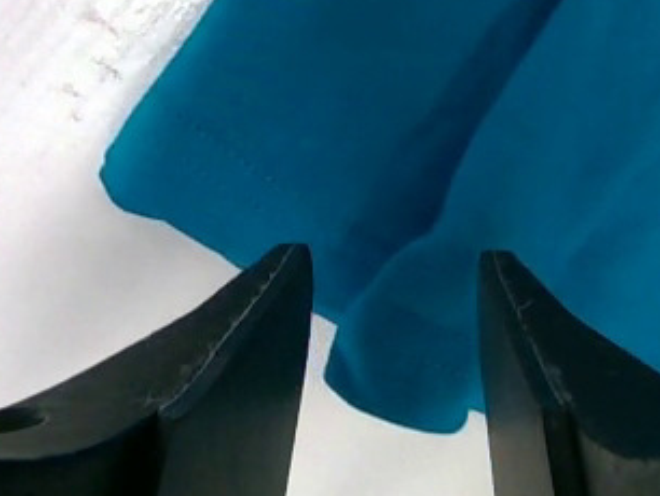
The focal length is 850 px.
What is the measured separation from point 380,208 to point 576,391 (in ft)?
0.310

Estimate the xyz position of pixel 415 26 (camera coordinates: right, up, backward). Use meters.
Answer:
(0.016, 0.042, -0.156)

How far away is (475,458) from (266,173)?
9.4 centimetres

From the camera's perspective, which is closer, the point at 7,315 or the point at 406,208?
the point at 406,208

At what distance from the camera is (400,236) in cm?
17.7

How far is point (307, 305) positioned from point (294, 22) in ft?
0.172

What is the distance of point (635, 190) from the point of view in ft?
0.555

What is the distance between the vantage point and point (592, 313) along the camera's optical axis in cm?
18.6

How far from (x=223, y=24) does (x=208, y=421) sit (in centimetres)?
9.3

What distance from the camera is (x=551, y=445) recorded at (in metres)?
0.075

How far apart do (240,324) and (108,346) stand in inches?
4.19

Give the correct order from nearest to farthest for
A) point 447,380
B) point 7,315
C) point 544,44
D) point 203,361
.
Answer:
point 203,361
point 544,44
point 447,380
point 7,315

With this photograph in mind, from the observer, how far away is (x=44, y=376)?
213mm

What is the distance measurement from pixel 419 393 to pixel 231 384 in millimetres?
78

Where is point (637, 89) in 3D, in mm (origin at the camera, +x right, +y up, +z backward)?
(59, 30, -154)

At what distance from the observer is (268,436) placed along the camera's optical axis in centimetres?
11.9

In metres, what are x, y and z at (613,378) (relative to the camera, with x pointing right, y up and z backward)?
(0.030, -0.014, -0.087)

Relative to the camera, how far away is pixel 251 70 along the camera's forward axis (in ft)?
0.530

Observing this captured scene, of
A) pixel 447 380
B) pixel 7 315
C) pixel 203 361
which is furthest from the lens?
pixel 7 315

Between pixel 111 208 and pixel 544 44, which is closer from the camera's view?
pixel 544 44

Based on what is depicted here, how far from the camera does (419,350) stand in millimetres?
164

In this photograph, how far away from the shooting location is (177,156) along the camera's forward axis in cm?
17.1

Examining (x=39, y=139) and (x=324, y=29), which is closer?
(x=324, y=29)
